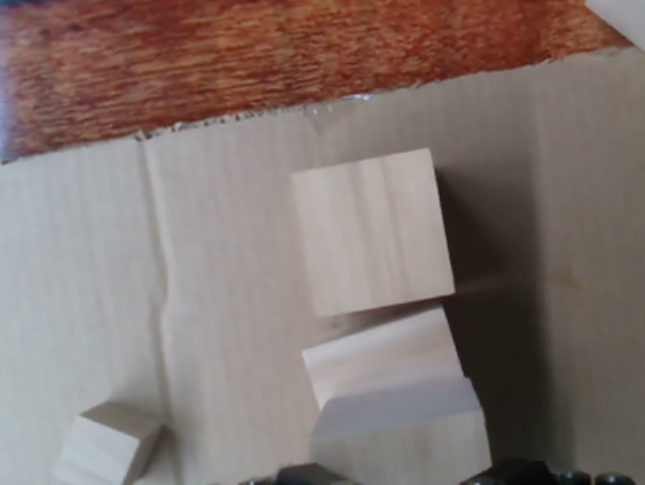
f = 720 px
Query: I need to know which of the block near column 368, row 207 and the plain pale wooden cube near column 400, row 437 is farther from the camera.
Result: The block.
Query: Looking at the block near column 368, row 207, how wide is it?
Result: 6 cm.
